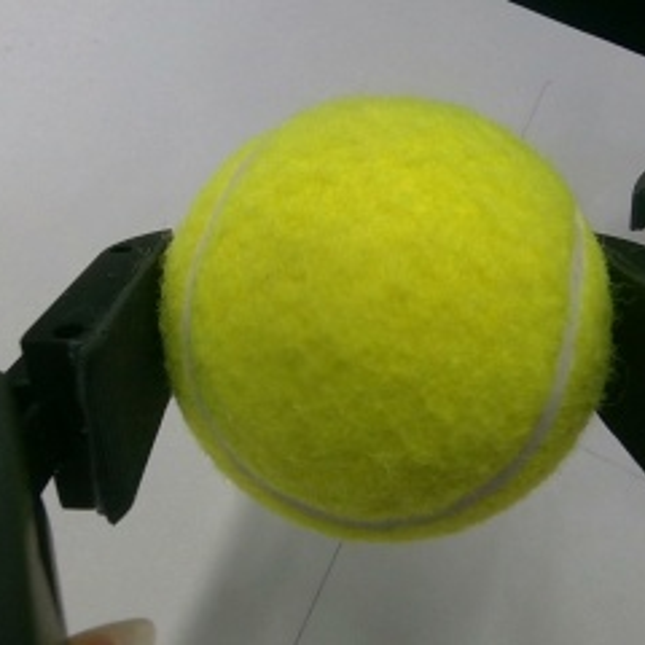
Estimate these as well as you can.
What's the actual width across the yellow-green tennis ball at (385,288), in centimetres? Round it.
7 centimeters

